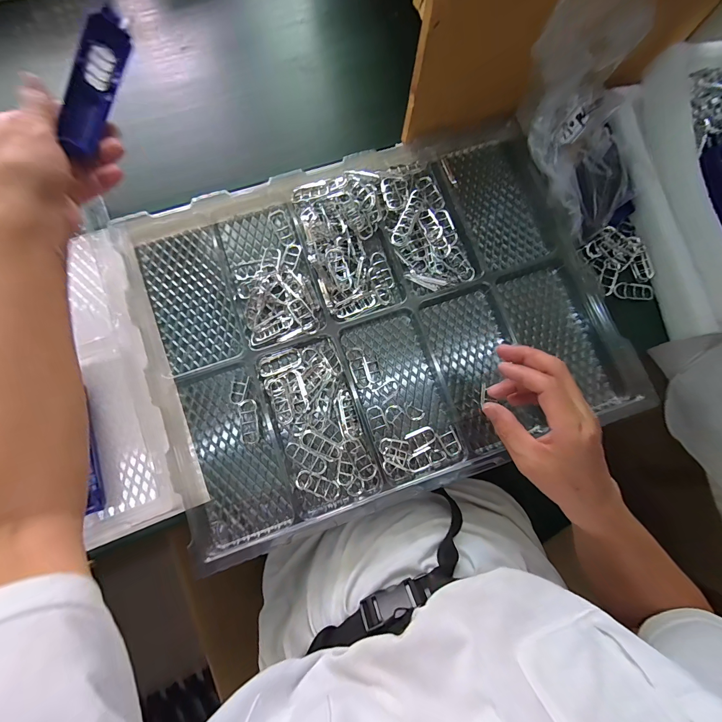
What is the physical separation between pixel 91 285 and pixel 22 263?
0.193 meters

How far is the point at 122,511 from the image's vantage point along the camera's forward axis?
0.377 m

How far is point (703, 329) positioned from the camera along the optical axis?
39.5 cm

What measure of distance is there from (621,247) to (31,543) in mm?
664

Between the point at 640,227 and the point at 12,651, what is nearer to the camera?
the point at 12,651

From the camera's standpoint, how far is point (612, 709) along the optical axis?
8.35 inches

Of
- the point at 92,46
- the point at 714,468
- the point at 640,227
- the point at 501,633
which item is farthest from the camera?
the point at 714,468

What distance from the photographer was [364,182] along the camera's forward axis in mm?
429

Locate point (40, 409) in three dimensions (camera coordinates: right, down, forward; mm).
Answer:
(-235, 35, 242)

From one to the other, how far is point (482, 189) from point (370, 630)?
1.792 feet

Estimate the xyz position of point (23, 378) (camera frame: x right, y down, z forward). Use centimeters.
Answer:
(-24.1, 1.2, 23.6)

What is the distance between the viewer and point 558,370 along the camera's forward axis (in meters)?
0.297

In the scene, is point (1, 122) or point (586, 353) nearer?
point (1, 122)

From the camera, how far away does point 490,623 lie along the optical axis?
28.4 centimetres

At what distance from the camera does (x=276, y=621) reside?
445mm

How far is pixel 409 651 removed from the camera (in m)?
0.278

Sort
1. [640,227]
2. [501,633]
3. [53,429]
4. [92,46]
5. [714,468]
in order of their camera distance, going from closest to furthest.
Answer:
[53,429] < [501,633] < [92,46] < [640,227] < [714,468]

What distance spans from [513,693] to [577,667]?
0.168 ft

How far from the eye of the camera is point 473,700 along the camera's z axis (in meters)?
0.251

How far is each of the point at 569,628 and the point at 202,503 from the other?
370mm

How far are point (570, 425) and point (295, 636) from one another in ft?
1.244

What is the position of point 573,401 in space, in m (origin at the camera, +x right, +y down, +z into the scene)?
(0.181, 0.035, 0.282)

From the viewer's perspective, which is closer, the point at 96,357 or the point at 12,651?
the point at 12,651
